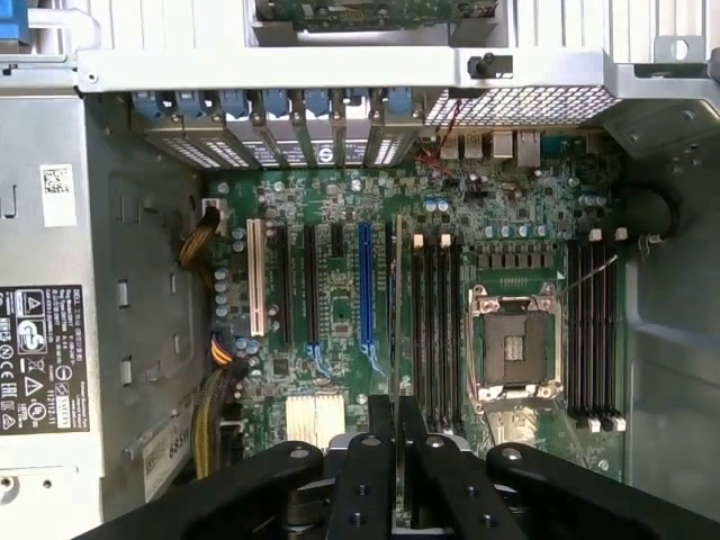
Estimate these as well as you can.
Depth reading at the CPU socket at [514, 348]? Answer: 13.7 inches or so.
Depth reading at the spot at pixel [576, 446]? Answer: 13.9 inches or so.
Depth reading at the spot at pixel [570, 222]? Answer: 13.6 inches or so.
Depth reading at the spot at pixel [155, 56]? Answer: 7.1 inches or so.
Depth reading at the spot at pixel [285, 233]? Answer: 12.9 inches or so.
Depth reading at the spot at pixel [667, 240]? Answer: 12.1 inches or so.
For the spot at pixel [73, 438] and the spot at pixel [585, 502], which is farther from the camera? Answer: The spot at pixel [73, 438] is the more distant one.
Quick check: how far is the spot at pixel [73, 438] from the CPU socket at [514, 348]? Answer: 11.5 inches or so.
